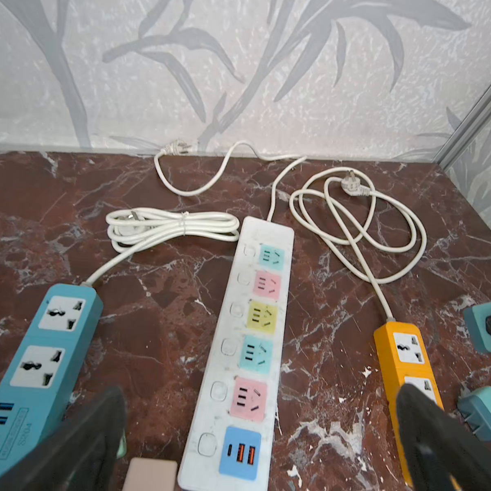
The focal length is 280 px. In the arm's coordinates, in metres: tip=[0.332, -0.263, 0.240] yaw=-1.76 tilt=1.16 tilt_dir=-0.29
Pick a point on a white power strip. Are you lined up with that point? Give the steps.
White power strip: pixel (251, 323)
Spot straight below the gripper: (208, 453)
Gap right in the picture ≈ 0.038 m
Gap up in the picture ≈ 0.117 m
Picture right, in the arm's axes = (cos(yaw), sin(yaw)) = (cos(-1.76), sin(-1.76)) = (-0.188, -0.982)
Picture up, in the arm's axes = (-sin(yaw), cos(yaw)) = (0.982, -0.188)
Move = gap right × picture right + gap up × picture up = 0.038 × (-0.188, -0.982) + 0.117 × (0.982, -0.188) = (0.108, -0.059) m
Goal = tip + move = (0.332, -0.263) + (0.108, -0.059) = (0.440, -0.322) m
Length of the move = √(0.108² + (-0.059)²) = 0.123 m
Lined up (within 0.02 m)? 0.123 ≥ 0.02, so no
